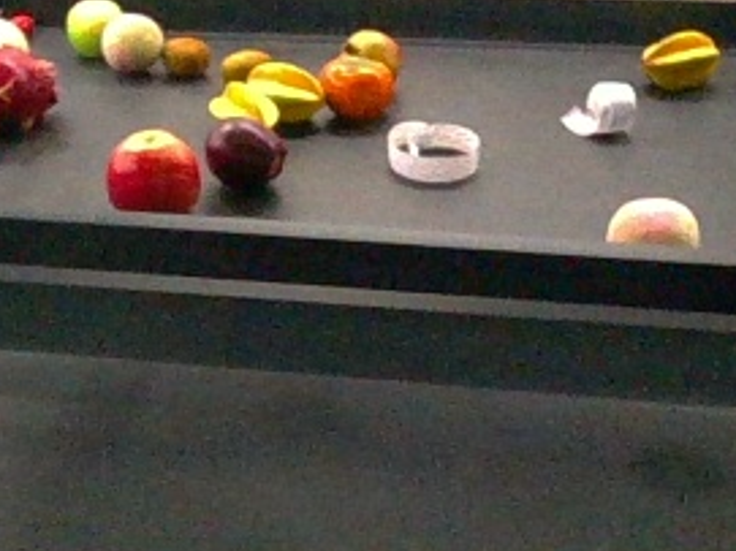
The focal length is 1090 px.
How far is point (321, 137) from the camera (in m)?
1.255
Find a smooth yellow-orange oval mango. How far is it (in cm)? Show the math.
Pixel: (680, 61)
Edges: (642, 62), (721, 62)
Size in the image = 721 - 642 = 79 px
True size ≈ 9.8 cm
Depth = focal length * true size / size in the image = 1090 * 9.8 / 79 = 135.2 cm
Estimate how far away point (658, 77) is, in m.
1.347
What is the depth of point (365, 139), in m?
1.245
